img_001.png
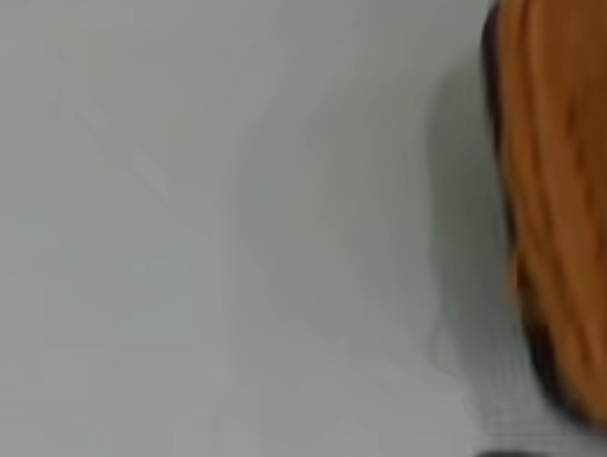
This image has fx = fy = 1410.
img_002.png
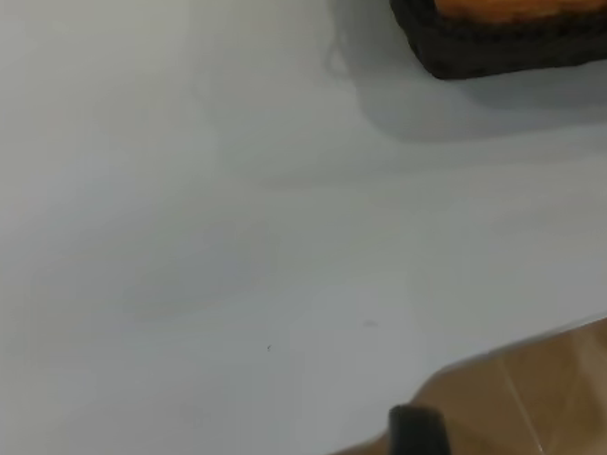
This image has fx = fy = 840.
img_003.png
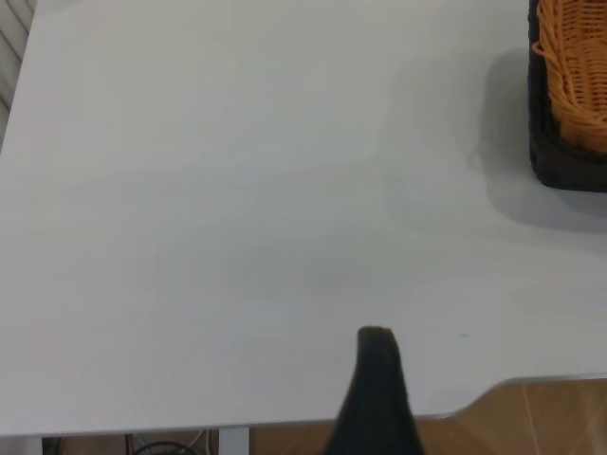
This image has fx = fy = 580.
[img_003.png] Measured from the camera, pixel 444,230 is 52 centimeters away.
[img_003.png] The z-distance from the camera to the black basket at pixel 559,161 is 46 centimeters.
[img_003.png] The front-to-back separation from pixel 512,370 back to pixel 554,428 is 84 centimeters.
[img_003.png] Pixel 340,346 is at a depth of 48 centimeters.
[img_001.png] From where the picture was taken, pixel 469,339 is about 64 centimeters away.
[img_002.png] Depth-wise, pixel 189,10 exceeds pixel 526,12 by 14 centimeters.
